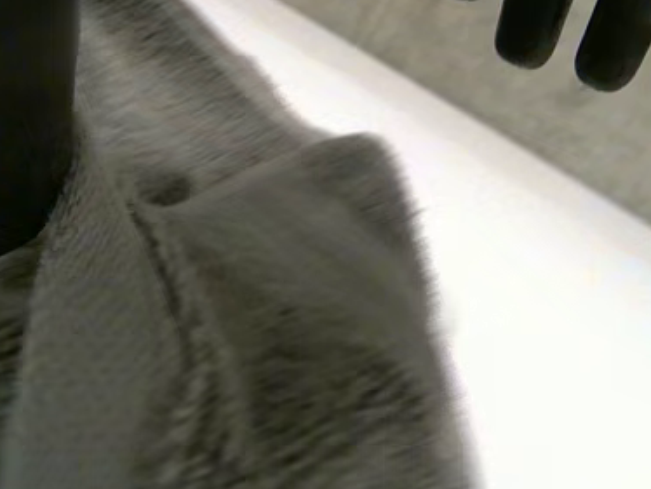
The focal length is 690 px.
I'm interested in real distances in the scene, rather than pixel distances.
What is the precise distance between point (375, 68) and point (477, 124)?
11.2 centimetres

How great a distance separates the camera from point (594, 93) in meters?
0.622

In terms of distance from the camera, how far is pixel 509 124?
25.89 inches

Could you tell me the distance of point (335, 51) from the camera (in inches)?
24.47

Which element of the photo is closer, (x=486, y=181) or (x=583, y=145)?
(x=486, y=181)

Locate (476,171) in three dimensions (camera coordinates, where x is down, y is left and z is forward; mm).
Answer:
(-51, -104, 469)

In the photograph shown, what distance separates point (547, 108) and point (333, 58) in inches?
8.41

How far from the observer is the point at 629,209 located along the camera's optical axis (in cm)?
64.0

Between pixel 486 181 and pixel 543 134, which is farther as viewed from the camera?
pixel 543 134

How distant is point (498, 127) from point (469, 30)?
0.099 meters

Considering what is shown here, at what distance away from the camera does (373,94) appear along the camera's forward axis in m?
0.539

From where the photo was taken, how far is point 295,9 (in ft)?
2.290

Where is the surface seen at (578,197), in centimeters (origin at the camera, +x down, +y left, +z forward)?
(-4.1, -21.9, 58.4)

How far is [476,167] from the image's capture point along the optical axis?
0.480 m

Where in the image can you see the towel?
(237,371)

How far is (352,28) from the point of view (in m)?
0.684

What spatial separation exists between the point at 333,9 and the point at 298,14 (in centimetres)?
3.7
